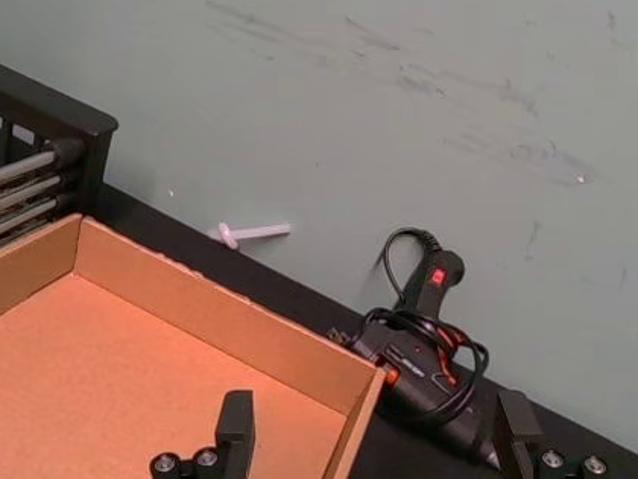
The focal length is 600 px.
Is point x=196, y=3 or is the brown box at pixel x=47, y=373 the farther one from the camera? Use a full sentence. Comparing how far point x=196, y=3 and the brown box at pixel x=47, y=373 are from the camera, the farther is point x=196, y=3.
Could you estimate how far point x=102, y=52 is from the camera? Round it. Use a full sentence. In this image, the depth of point x=102, y=52 is roughly 45 centimeters.
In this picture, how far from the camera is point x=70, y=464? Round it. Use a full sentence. The range from the camera to point x=70, y=464 is 27 centimeters.
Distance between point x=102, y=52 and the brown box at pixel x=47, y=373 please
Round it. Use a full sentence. The vector from point x=102, y=52 to the brown box at pixel x=47, y=373 has a length of 25 centimeters.
